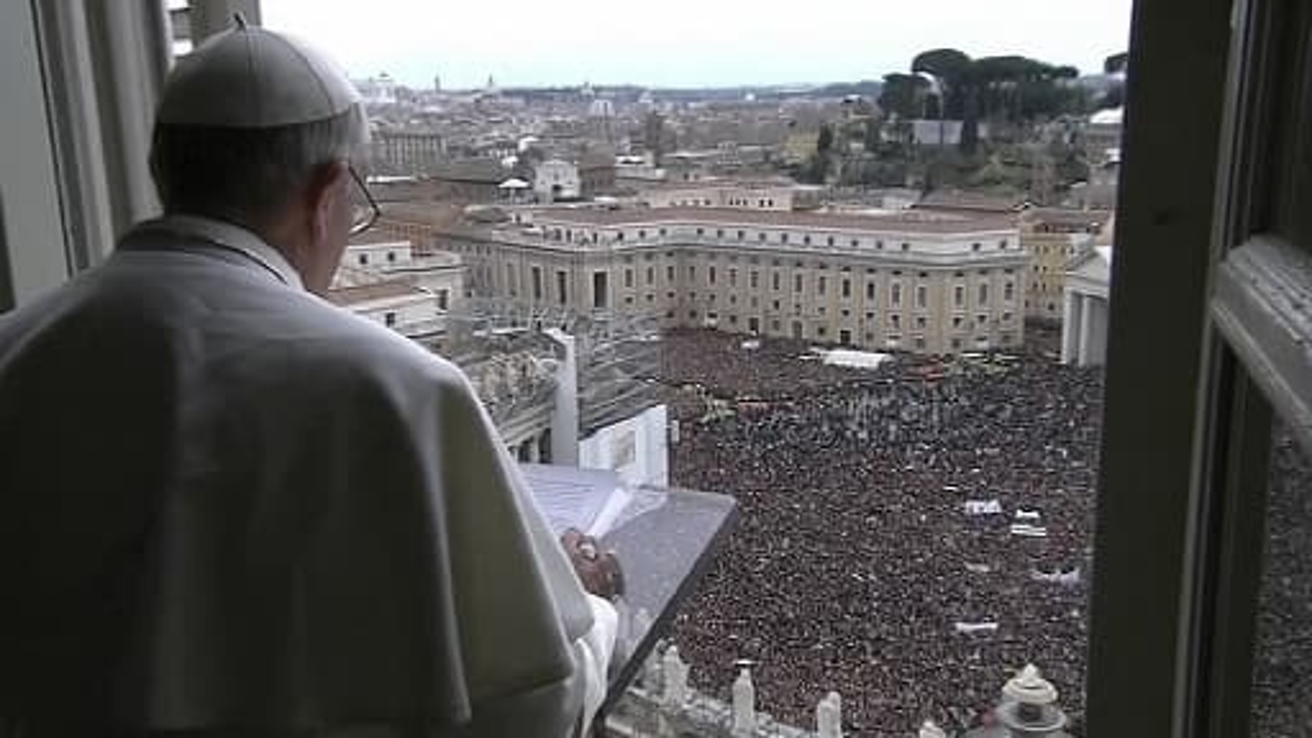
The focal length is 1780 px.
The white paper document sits 3.37 meters from the camera.
